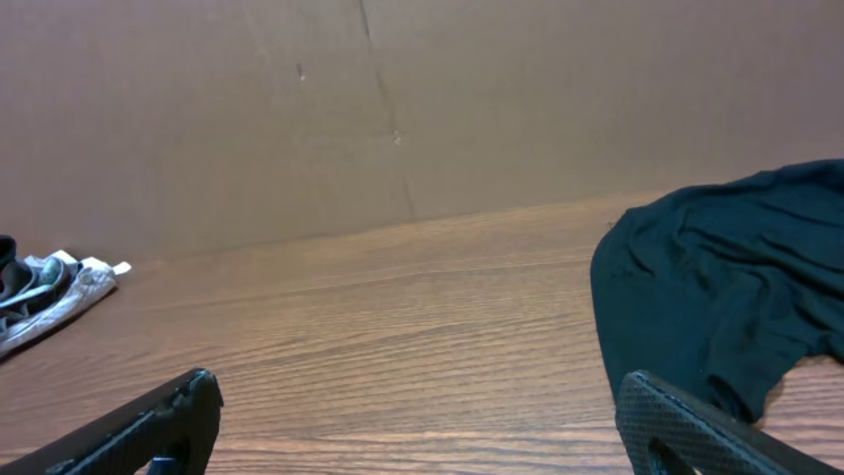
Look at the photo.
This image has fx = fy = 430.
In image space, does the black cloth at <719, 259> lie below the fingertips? no
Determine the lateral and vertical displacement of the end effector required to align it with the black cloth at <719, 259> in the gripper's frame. right: 0.282 m, then down: 0.115 m
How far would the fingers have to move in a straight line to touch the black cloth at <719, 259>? 0.417 m
